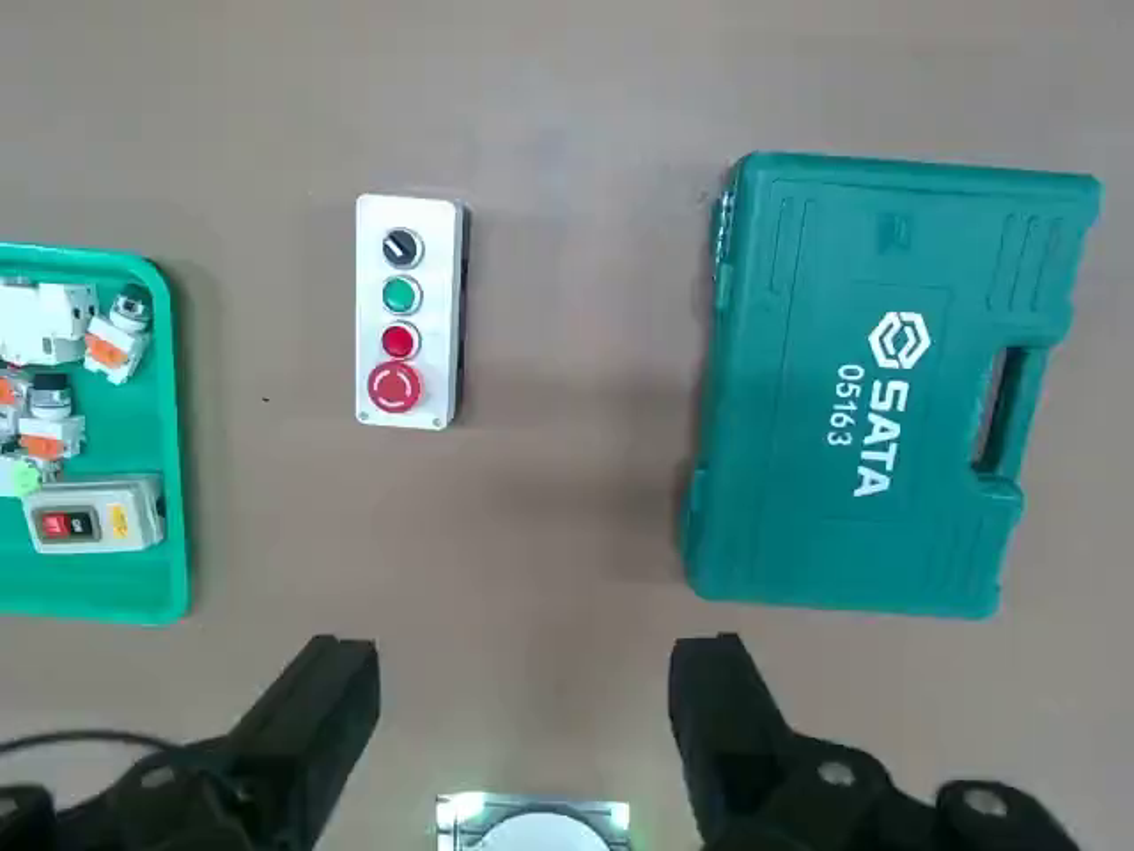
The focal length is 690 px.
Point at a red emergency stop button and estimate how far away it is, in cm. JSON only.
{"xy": [394, 383], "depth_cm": 50.8}
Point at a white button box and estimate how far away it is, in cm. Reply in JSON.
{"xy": [440, 320], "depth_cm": 50.6}
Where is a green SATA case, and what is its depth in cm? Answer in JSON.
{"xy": [885, 380], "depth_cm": 50.5}
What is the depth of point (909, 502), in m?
0.530
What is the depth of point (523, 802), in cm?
70.3
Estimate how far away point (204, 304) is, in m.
0.578
